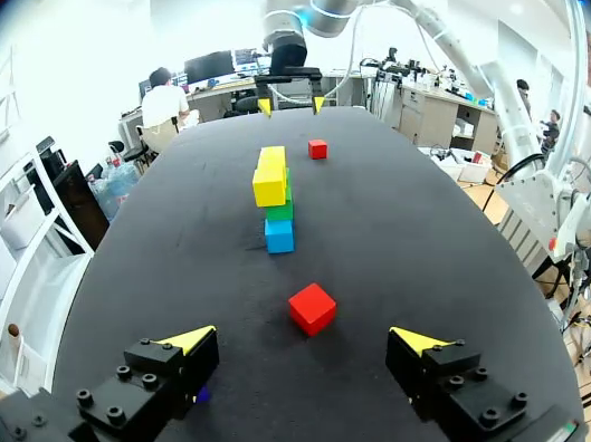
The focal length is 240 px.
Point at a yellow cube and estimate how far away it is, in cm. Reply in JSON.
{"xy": [269, 186], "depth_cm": 22.8}
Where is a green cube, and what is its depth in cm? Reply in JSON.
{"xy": [274, 212], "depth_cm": 26.3}
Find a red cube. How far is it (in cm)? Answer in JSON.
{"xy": [314, 307], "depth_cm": 19.4}
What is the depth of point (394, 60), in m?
1.674
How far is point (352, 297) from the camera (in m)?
0.231
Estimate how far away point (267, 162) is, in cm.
25.6
